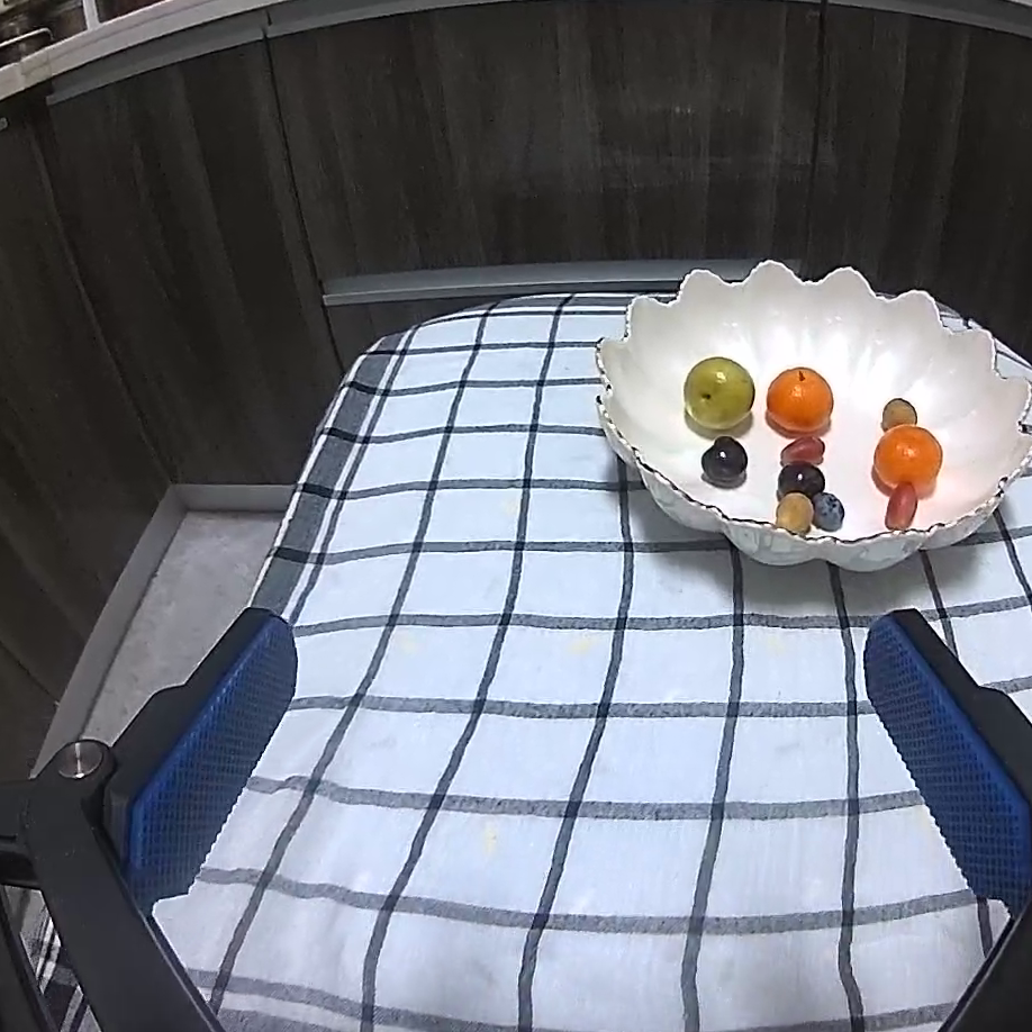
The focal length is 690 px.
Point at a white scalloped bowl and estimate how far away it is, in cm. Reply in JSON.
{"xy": [878, 346], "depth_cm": 49.3}
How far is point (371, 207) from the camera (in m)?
0.748
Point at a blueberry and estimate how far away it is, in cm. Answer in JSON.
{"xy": [722, 462], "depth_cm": 41.5}
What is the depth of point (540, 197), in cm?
74.4
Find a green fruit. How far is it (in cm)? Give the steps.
Pixel: (715, 391)
Opposite edges: (684, 394), (754, 394)
Size in pixels = 754 - 684 = 70 px
Actual size ≈ 4.7 cm
Distance from the camera = focal length · actual size / size in pixels = 690 · 4.7 / 70 = 46.3 cm
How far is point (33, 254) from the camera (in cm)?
67.6
